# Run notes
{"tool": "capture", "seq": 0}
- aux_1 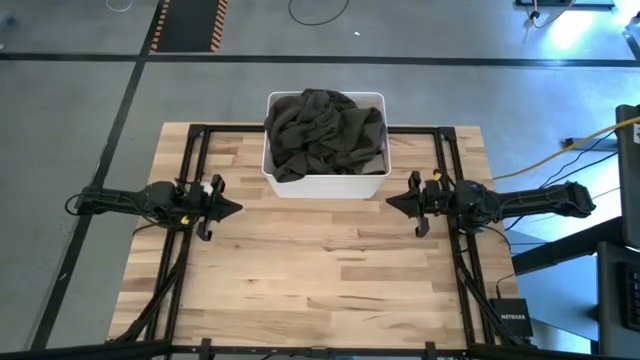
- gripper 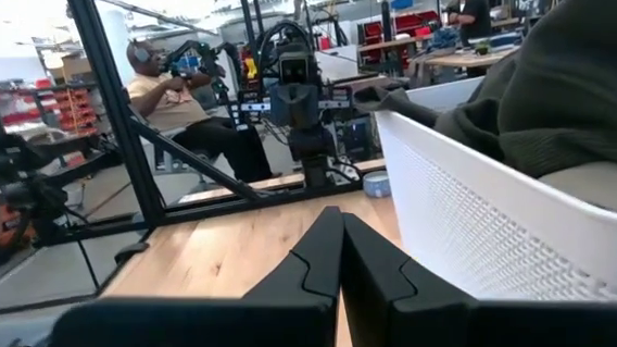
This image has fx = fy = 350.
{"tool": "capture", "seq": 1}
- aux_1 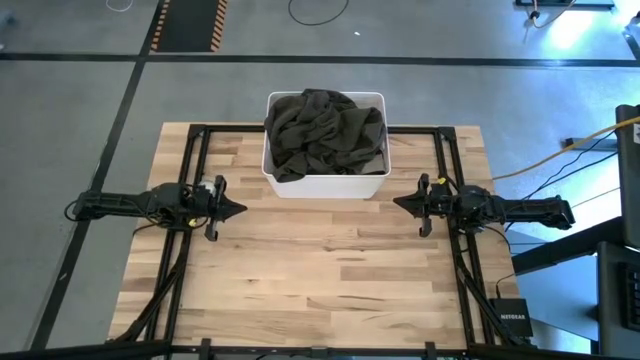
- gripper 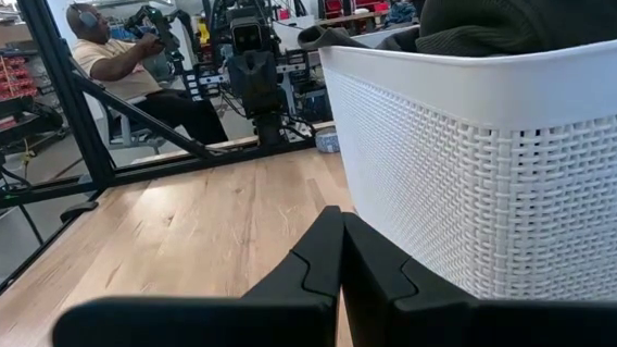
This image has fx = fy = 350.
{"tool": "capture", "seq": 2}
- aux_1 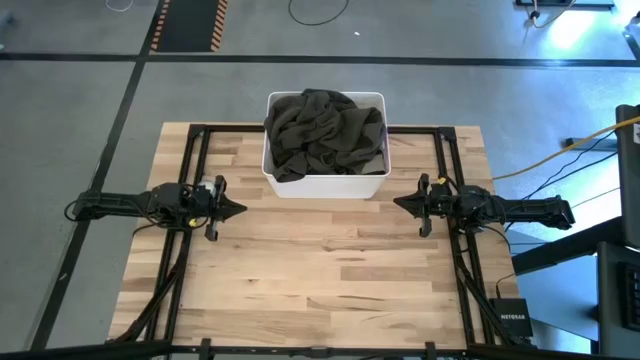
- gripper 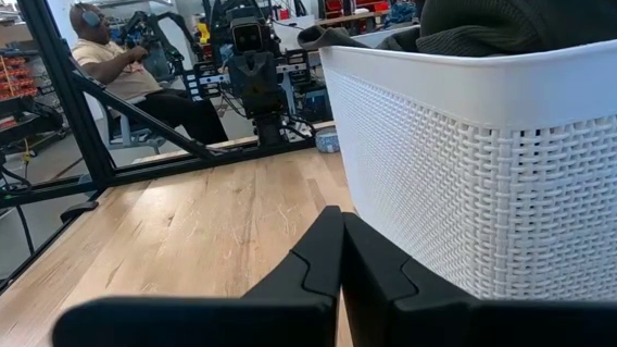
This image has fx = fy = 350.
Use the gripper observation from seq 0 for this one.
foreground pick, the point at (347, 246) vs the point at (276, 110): The point at (347, 246).
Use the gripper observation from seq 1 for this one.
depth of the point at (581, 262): 15.5 centimeters.
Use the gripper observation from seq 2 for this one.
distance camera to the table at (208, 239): 47.6 centimeters.
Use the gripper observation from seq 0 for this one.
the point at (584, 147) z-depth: 16.4 centimeters.
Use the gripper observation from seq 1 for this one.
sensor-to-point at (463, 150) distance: 15.4 centimeters.
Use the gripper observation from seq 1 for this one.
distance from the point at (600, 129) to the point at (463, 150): 4.7 centimeters.
